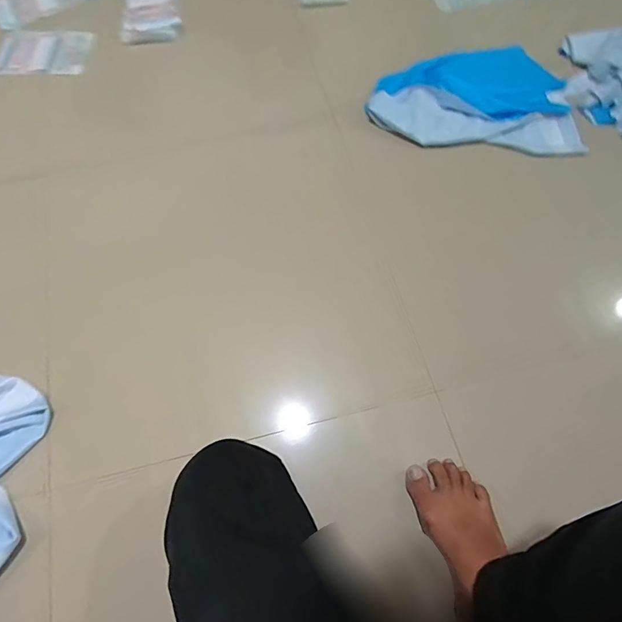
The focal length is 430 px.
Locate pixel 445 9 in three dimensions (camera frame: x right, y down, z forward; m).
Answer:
(0.311, -0.699, 0.998)

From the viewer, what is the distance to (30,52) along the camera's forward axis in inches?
36.88

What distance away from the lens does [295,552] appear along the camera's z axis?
45.6 cm

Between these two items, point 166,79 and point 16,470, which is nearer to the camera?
point 16,470

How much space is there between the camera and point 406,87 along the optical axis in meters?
0.84

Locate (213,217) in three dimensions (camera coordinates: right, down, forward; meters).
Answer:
(-0.192, -0.183, 0.835)

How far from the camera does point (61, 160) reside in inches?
33.68

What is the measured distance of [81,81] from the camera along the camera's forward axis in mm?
921

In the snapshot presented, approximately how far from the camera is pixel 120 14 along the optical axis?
3.225 ft

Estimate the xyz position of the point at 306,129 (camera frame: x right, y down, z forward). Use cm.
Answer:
(-1.0, -37.2, 87.6)

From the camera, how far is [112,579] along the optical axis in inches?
23.59

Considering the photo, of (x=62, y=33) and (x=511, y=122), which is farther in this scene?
(x=62, y=33)

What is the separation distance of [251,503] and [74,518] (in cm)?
32.0

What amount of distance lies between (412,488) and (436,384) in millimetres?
162

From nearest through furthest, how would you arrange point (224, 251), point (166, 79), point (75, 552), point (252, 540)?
point (252, 540) < point (75, 552) < point (224, 251) < point (166, 79)

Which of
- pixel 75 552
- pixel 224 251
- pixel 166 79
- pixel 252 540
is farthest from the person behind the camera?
pixel 166 79

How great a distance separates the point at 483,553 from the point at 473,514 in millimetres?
49

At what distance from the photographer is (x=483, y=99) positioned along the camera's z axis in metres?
0.87

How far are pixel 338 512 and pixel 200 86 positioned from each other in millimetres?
900

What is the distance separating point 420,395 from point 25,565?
0.62 metres

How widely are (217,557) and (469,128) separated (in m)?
0.85

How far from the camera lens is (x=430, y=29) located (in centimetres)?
106.6
